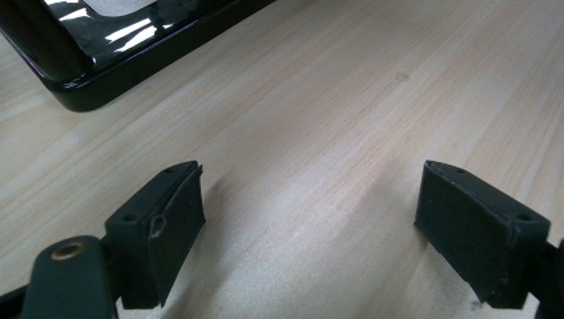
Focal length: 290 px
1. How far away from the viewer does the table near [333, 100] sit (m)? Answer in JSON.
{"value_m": 0.129}
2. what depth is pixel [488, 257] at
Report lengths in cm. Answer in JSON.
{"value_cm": 6.2}
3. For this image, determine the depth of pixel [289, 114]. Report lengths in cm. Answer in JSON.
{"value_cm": 12.5}
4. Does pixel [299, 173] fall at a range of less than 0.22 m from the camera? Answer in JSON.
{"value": true}
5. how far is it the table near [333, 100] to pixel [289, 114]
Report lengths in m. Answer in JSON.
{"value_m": 0.021}
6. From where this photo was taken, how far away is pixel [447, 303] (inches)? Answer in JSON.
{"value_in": 3.6}
